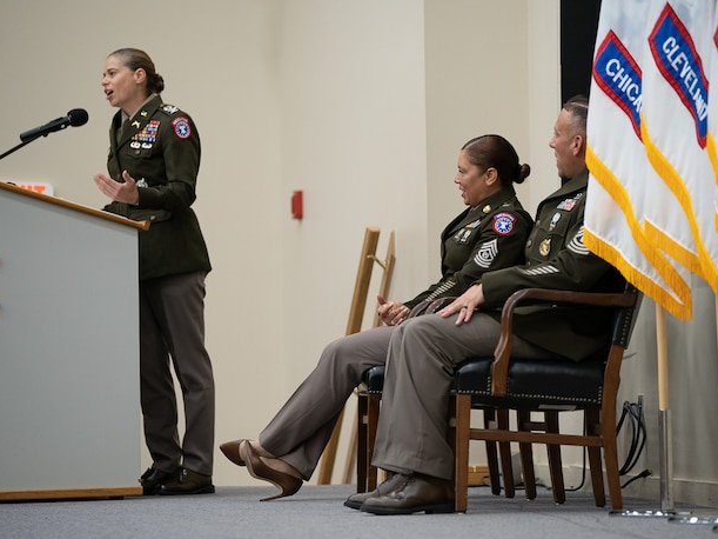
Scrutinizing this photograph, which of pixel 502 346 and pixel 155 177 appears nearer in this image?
pixel 502 346

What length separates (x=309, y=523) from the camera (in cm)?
640

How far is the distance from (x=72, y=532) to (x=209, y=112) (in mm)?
8185

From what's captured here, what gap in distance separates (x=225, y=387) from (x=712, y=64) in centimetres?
789

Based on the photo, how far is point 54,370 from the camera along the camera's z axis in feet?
25.9

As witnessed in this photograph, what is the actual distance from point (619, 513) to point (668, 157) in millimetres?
996

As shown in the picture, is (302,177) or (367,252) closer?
(367,252)

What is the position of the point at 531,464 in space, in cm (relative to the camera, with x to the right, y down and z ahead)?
(56, 63, 825)

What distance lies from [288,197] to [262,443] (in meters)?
6.41

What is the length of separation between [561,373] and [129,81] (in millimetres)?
2487

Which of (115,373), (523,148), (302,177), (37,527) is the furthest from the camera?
(302,177)

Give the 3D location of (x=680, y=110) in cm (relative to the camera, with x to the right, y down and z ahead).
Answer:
(84, -41, 661)

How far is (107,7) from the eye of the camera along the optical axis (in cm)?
1378

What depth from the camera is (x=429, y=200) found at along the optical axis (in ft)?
34.4

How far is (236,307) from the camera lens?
14.1 m

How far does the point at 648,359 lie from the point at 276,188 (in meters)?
5.86

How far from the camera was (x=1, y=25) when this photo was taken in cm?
1340

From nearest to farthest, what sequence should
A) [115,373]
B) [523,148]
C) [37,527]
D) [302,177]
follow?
1. [37,527]
2. [115,373]
3. [523,148]
4. [302,177]

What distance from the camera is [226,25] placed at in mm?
14170

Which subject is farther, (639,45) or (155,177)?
(155,177)

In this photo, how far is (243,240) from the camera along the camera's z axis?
1411cm

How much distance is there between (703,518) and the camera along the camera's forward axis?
650 cm

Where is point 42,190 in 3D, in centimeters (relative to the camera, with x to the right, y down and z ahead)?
(-164, -41, 1327)
